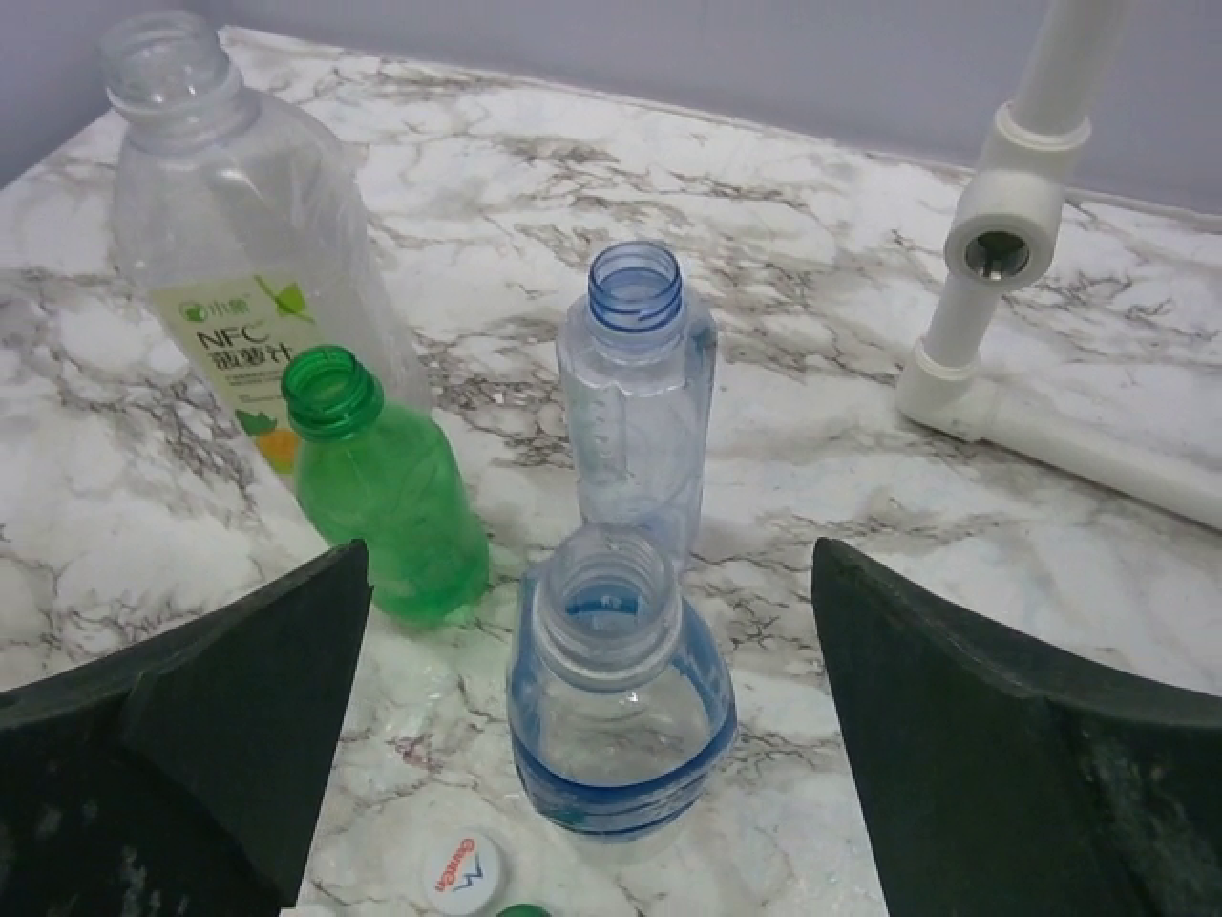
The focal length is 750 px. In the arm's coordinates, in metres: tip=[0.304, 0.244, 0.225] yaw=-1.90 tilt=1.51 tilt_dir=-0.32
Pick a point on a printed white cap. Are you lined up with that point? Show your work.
Printed white cap: pixel (464, 868)
Where the gripper would land if lowered straight down: (632, 800)
Gap right in the image ≈ -0.066 m
Gap up in the image ≈ -0.027 m
Image right, in the arm's axes = (cos(yaw), sin(yaw)) = (cos(-1.90), sin(-1.90)) = (-0.323, -0.946)
Image up, in the arm's axes = (-sin(yaw), cos(yaw)) = (0.946, -0.323)
Move = gap right * image right + gap up * image up = -0.066 * (-0.323, -0.946) + (-0.027) * (0.946, -0.323) = (-0.004, 0.071) m
New position = tip + move = (0.304, 0.244) + (-0.004, 0.071) = (0.300, 0.315) m
Length of the move = sqrt((-0.004)^2 + 0.071^2) = 0.071 m
Lined up (within 0.02 m)? 0.071 >= 0.02, so no
